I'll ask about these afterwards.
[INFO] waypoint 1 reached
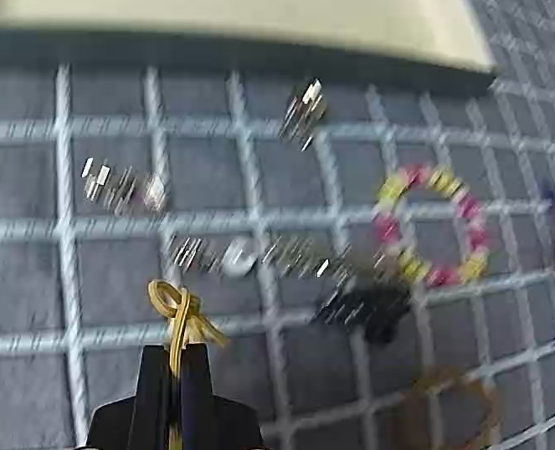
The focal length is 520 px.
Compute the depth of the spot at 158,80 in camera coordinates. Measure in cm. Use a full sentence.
The range from the camera to the spot at 158,80 is 20.3 centimetres.

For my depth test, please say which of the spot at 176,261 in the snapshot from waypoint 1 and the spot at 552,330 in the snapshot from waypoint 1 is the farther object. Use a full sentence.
When the spot at 176,261 in the snapshot from waypoint 1 and the spot at 552,330 in the snapshot from waypoint 1 are compared by camera distance, the farther is the spot at 552,330 in the snapshot from waypoint 1.

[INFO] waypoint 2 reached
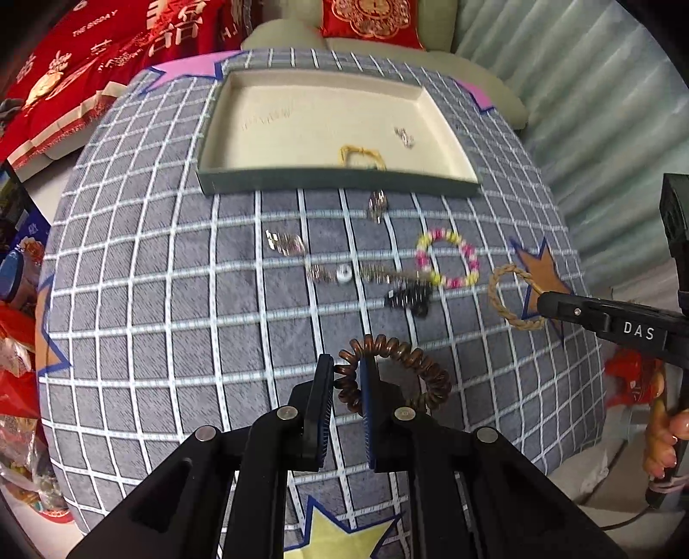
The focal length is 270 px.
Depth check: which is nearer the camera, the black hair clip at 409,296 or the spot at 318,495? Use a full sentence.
In this photo, of the black hair clip at 409,296 and the spot at 318,495, the one closer to the camera is the spot at 318,495.

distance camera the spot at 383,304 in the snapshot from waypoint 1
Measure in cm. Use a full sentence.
From where the picture was taken, the spot at 383,304 in the snapshot from waypoint 1 is about 21.1 centimetres away.

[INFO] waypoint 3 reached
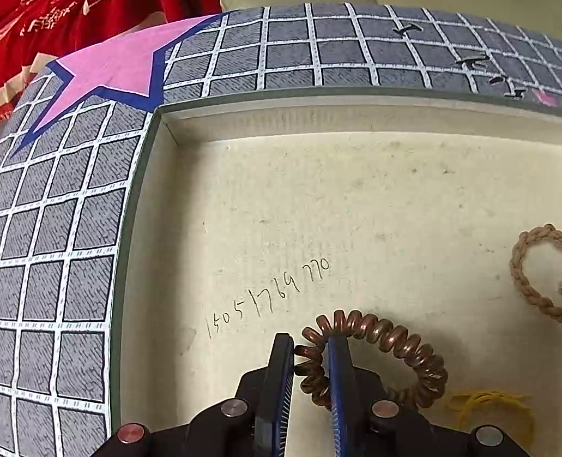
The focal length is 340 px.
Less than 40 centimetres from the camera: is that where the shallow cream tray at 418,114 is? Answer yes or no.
yes

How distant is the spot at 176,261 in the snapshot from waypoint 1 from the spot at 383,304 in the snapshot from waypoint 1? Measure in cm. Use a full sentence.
The spot at 383,304 in the snapshot from waypoint 1 and the spot at 176,261 in the snapshot from waypoint 1 are 8.8 centimetres apart.

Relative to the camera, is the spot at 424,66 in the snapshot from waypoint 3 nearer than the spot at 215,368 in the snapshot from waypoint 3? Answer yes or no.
no

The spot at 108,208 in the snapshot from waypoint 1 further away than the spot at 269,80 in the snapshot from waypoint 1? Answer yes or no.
no

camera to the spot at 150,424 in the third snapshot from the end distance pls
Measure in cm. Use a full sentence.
The estimated depth of the spot at 150,424 in the third snapshot from the end from the camera is 8.6 centimetres.

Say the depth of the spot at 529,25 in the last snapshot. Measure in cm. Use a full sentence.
Seen from the camera, the spot at 529,25 in the last snapshot lies at a depth of 43.9 centimetres.

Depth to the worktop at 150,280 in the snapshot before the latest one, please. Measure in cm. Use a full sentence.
The z-distance from the camera to the worktop at 150,280 in the snapshot before the latest one is 17.9 centimetres.

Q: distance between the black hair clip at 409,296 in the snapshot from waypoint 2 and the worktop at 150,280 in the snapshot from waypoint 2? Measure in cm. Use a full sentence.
Taking depth into account, the black hair clip at 409,296 in the snapshot from waypoint 2 and the worktop at 150,280 in the snapshot from waypoint 2 are 22.6 centimetres apart.

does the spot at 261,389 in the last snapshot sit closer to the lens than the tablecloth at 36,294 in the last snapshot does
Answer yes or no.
yes

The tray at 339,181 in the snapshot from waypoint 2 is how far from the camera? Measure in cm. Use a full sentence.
Relative to the camera, the tray at 339,181 in the snapshot from waypoint 2 sits at a depth of 23.1 centimetres.

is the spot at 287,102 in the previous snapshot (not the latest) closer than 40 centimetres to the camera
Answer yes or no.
yes

